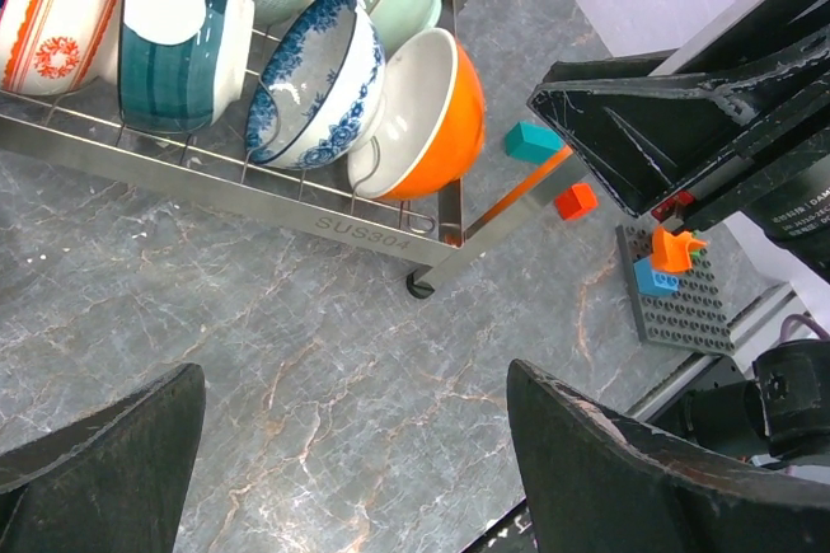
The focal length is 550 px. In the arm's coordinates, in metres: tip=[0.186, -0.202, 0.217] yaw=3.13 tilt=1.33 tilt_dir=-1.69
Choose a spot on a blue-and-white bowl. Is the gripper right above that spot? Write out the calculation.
Blue-and-white bowl: pixel (315, 76)
Spot straight below the gripper: (214, 474)
Error right in the image ≈ 0.032 m
Error up in the image ≈ 0.263 m
Image right, in the arm's axes = (cos(yaw), sin(yaw)) = (cos(3.13), sin(3.13)) = (-1.000, 0.012)
Image up, in the arm's axes = (-sin(yaw), cos(yaw)) = (-0.012, -1.000)
Move = error right · image right + error up · image up = 0.032 · (-1.000, 0.012) + 0.263 · (-0.012, -1.000) = (-0.035, -0.263) m
Goal = tip + move = (0.186, -0.202) + (-0.035, -0.263) = (0.151, -0.465) m
Distance to move = √((-0.035)² + (-0.263)²) = 0.265 m
Lined up (within 0.02 m)? 0.265 ≥ 0.02, so no
